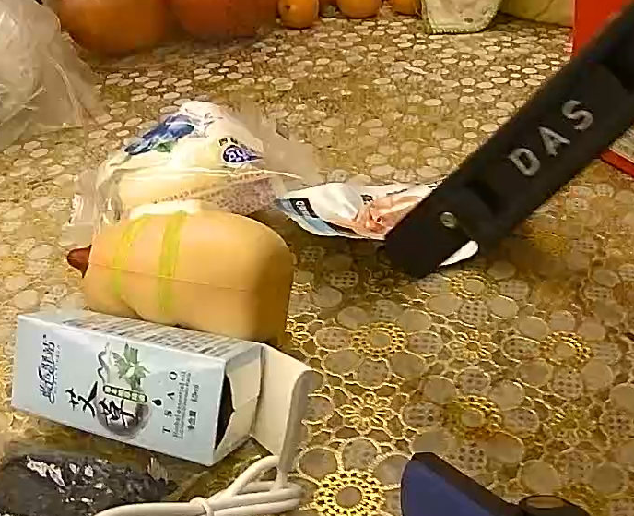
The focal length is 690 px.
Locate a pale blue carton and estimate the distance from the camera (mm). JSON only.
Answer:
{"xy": [131, 387], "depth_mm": 181}

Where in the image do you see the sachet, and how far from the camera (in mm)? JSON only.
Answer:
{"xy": [352, 211], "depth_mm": 284}

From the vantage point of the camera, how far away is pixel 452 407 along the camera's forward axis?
0.702 feet

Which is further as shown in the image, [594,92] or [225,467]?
[225,467]

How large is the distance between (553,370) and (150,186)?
6.58 inches

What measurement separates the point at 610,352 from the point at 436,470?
13.6 centimetres

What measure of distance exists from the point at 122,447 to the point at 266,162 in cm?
13.5

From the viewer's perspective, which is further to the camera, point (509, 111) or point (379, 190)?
point (509, 111)

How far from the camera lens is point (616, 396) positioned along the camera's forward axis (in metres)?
0.214

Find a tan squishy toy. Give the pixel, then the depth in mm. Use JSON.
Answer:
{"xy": [195, 271], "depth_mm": 209}

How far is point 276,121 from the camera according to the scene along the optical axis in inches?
15.49

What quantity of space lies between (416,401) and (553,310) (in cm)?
7.1

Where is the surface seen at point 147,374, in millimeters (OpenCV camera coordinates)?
(-45, 31, 180)

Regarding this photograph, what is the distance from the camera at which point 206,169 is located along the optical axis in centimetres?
27.1

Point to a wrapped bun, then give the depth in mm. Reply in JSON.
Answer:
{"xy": [195, 161], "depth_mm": 273}

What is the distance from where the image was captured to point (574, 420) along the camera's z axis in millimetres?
207

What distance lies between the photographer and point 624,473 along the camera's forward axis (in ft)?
0.619

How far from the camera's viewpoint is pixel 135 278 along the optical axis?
0.700ft

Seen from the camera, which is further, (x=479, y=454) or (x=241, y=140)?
(x=241, y=140)

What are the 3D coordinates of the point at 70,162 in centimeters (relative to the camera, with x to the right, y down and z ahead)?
(-13.6, -5.5, 36.5)

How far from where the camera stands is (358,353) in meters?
0.235

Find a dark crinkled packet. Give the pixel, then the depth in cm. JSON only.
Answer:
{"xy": [57, 502], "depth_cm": 16.4}
